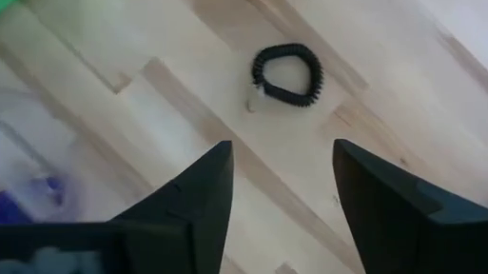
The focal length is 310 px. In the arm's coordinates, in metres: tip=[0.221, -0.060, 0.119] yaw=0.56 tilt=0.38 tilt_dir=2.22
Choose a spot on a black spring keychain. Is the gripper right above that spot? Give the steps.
Black spring keychain: at (290, 49)
Spot straight below the gripper: (279, 128)
Gap right in the image ≈ 0.008 m
Gap up in the image ≈ 0.062 m
Image right, in the arm's axes = (cos(yaw), sin(yaw)) = (cos(0.56), sin(0.56)) = (0.847, 0.531)
Image up, in the arm's axes = (-sin(yaw), cos(yaw)) = (-0.531, 0.847)
Move = gap right × image right + gap up × image up = 0.008 × (0.847, 0.531) + 0.062 × (-0.531, 0.847) = (-0.026, 0.057) m
New position = tip + move = (0.221, -0.060) + (-0.026, 0.057) = (0.195, -0.003) m
Length of the move = √((-0.026)² + 0.057²) = 0.063 m
Lined up (within 0.02 m)? 0.063 ≥ 0.02, so no
